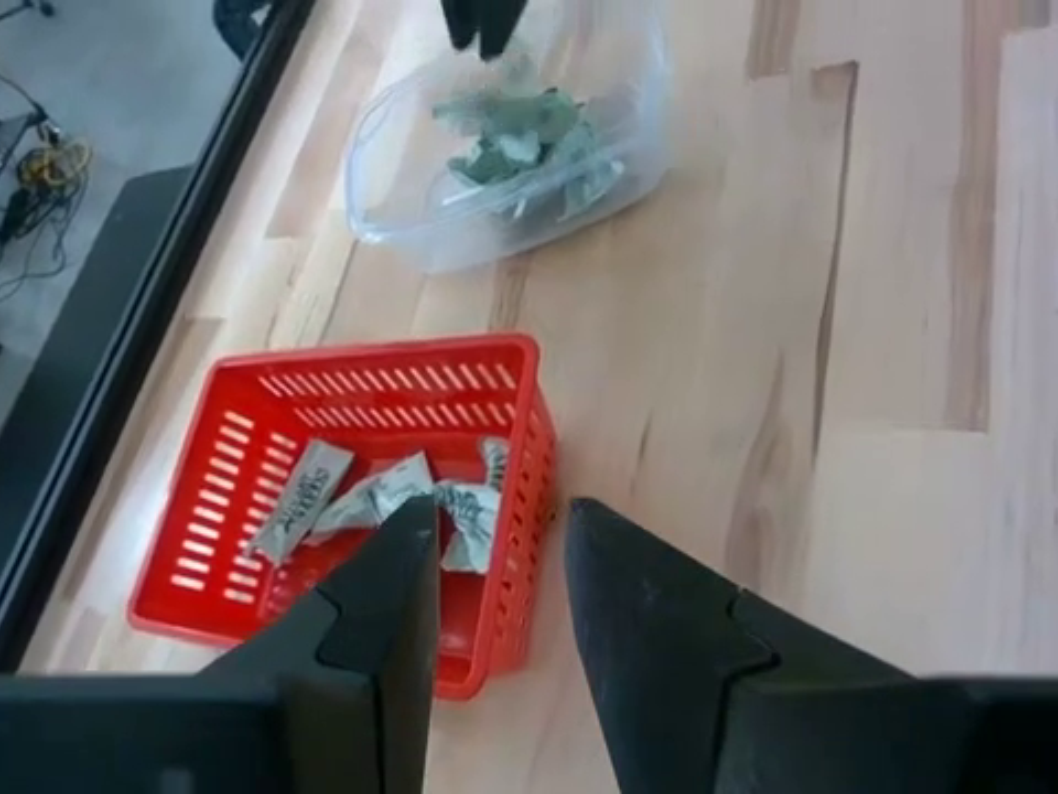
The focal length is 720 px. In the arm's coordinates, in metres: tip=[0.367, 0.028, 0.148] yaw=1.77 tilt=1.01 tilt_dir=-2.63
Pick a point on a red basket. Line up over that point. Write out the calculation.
Red basket: at (223, 596)
Spot straight below the gripper: (677, 700)
Gap right in the image ~ -0.169 m
Gap up in the image ~ 0.051 m
Image right, in the arm's axes = (cos(yaw), sin(yaw)) = (cos(1.77), sin(1.77)) = (-0.198, 0.980)
Image up, in the arm's axes = (-sin(yaw), cos(yaw)) = (-0.980, -0.198)
Move = gap right * image right + gap up * image up = -0.169 * (-0.198, 0.980) + 0.051 * (-0.980, -0.198) = (-0.017, -0.176) m
Target = tip + move = (0.367, 0.028) + (-0.017, -0.176) = (0.350, -0.148) m
Distance to move = sqrt((-0.017)**2 + (-0.176)**2) = 0.177 m
Lined up already (within 0.02 m)? 0.177 >= 0.02, so no
